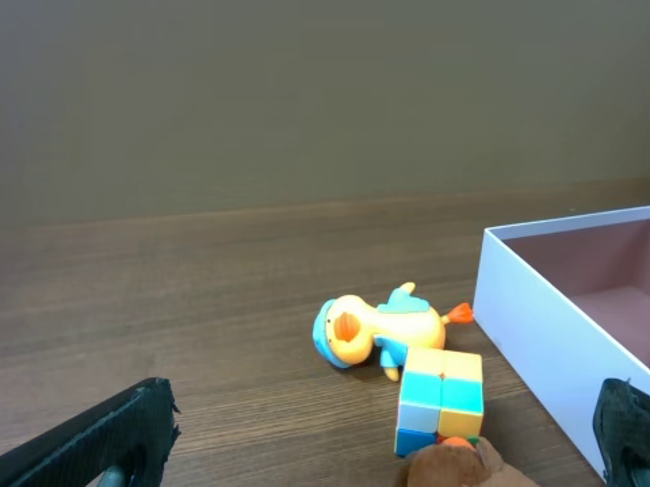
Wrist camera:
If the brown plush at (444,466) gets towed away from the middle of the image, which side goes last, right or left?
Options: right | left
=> left
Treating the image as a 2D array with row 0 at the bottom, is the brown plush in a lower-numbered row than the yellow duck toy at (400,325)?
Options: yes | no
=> yes
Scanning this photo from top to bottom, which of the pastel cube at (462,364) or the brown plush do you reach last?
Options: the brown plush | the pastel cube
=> the brown plush
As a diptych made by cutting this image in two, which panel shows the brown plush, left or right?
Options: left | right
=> right
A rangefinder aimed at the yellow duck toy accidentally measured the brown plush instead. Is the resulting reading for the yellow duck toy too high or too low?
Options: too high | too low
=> too low
